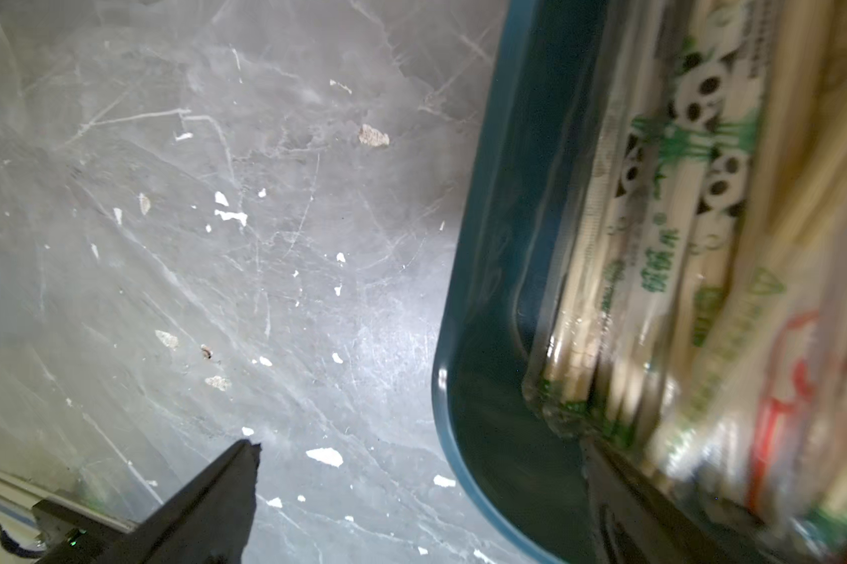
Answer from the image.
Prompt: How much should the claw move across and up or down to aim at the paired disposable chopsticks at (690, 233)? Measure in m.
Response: 0.078 right, 0.053 up

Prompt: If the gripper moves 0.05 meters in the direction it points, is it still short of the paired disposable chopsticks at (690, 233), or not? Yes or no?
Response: No

